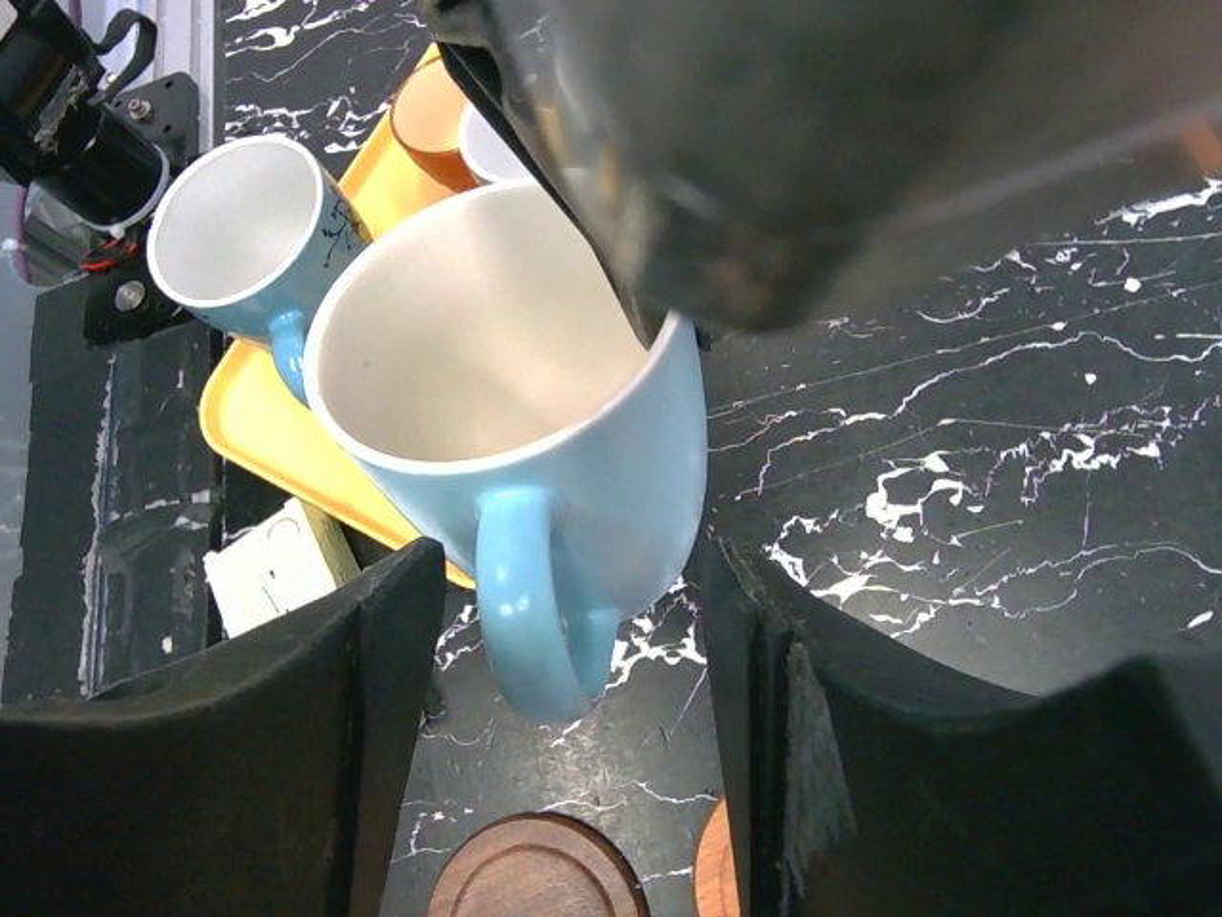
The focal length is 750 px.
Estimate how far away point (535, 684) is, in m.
0.125
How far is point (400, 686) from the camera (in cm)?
11.3
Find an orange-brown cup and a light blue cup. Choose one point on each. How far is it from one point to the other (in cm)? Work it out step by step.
Orange-brown cup: pixel (426, 109), depth ≈ 37.6 cm
Light blue cup: pixel (482, 373), depth ≈ 20.1 cm
Offset in the image plane ≈ 16.5 cm
Depth offset = 37.6 - 20.1 = 17.5 cm
Straight-line distance = √(offset in the image plane² + depth offset²) = √(16.5² + 17.5²) = 24.1 cm
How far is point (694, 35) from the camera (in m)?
0.065
